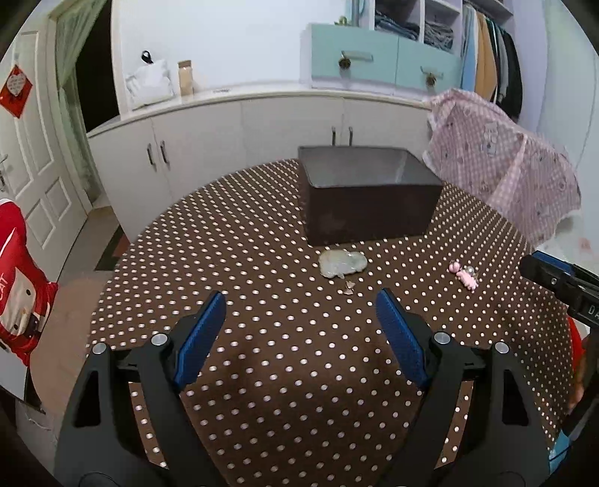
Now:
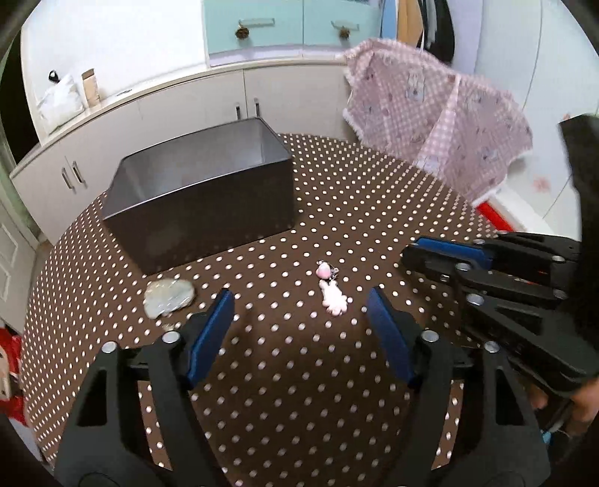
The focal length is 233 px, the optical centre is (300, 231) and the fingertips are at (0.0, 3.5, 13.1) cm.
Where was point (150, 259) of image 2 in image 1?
[318, 234]
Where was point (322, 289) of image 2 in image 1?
[459, 276]
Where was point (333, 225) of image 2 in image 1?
[449, 238]
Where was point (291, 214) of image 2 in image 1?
[426, 224]
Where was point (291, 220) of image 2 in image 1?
[425, 228]
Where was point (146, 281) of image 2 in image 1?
[313, 250]
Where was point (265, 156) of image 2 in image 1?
[405, 179]
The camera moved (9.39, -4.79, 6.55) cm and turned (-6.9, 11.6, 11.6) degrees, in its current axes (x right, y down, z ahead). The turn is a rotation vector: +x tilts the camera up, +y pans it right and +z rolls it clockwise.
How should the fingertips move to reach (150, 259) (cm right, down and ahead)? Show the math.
In image 1: (318, 234)
Lens distortion: too large to triangulate
Depth ≈ 15.1 cm
Right of the camera ≈ -11.6 cm
Down from the camera ≈ 2.2 cm
From the fingertips = (right, down, depth) − fingertips = (-11.6, 2.2, 15.1) − (0.0, 3.5, 13.1) = (-11.6, -1.3, 2.0) cm
Would the fingertips close on that exact spot? no
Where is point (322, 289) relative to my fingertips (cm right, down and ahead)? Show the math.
In image 1: (459, 276)
Lens distortion: too large to triangulate
Depth ≈ 15.7 cm
Right of the camera = (x − centre x) × depth ÷ focal length = (322 − 300) × 15.7 ÷ 233 = 1.5 cm
Down from the camera = (y − centre y) × depth ÷ focal length = (289 − 231) × 15.7 ÷ 233 = 3.9 cm
From the fingertips = (right, down, depth) − fingertips = (1.5, 3.9, 15.7) − (0.0, 3.5, 13.1) = (1.5, 0.4, 2.6) cm
Would the fingertips close on that exact spot? no
